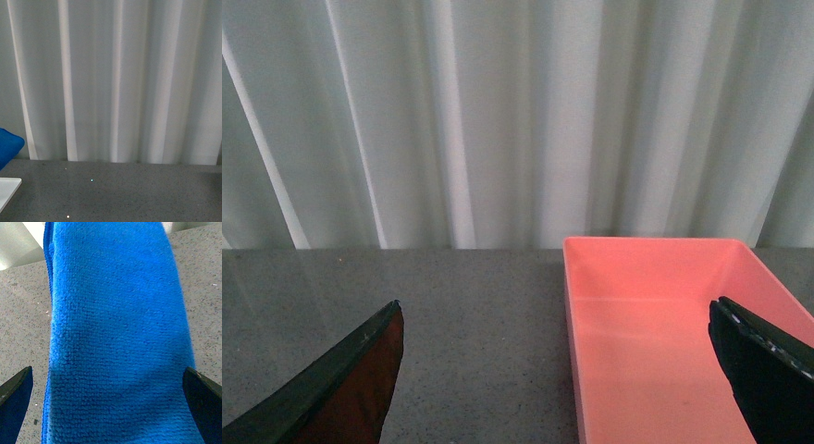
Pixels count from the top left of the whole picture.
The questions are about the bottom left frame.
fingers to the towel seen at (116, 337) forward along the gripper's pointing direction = 0.7 in
